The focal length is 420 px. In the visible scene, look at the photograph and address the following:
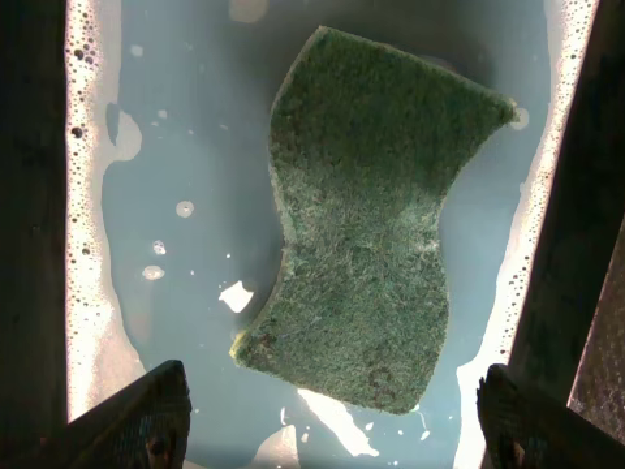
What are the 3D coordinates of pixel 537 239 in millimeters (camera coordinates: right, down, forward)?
(85, 2, 155)

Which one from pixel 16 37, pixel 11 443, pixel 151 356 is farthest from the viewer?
pixel 151 356

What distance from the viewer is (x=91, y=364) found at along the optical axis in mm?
171

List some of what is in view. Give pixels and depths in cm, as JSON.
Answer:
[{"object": "basin", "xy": [13, 235], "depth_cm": 13.3}, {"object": "sponge", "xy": [365, 223], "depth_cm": 13.6}]

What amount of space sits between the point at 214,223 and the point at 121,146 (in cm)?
4.1

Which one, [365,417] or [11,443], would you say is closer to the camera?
[11,443]

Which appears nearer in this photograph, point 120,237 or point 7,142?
point 7,142

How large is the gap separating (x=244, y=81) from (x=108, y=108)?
0.047 meters

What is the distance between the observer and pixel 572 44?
0.139 meters

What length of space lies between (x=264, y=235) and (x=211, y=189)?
0.082 feet

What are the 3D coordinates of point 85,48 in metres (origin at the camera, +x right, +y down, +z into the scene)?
(-0.075, -0.061, 0.143)

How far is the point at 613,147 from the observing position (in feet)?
0.416

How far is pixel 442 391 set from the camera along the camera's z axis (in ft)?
0.569

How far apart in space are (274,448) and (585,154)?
0.549 ft

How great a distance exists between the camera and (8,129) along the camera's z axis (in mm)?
125

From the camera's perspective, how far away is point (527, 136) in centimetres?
14.8

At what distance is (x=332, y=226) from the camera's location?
5.38 inches

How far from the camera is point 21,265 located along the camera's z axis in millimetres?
138
